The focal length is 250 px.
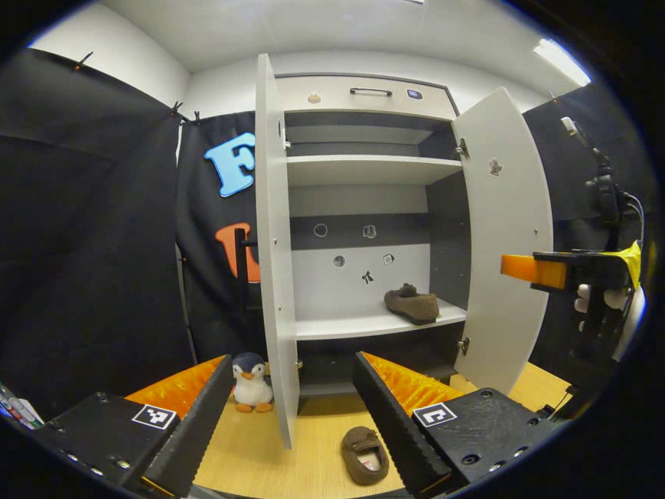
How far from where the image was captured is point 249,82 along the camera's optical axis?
4.622 ft

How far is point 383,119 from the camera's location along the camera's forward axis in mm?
603

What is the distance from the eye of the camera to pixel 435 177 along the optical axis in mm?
736

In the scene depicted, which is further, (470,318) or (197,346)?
(197,346)

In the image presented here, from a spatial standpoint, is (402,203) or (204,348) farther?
(204,348)

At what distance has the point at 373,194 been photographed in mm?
843

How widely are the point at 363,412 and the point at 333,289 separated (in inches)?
18.79

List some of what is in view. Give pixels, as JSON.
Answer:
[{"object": "wooden bench", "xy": [272, 462]}]

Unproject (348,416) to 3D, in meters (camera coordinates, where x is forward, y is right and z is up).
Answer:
(0.540, 0.066, -0.534)

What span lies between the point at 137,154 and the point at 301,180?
72.7 centimetres

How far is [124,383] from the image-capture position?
54.2 cm

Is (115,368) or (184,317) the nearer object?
(115,368)

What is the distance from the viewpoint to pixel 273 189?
32.4cm

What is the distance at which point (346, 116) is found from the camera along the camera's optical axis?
58.7 cm

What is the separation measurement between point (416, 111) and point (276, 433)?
105.4 cm

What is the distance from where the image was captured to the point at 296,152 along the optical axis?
2.643ft

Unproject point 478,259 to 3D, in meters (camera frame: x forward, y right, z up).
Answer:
(0.552, 0.380, -0.027)

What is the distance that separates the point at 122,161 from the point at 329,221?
85.9 cm
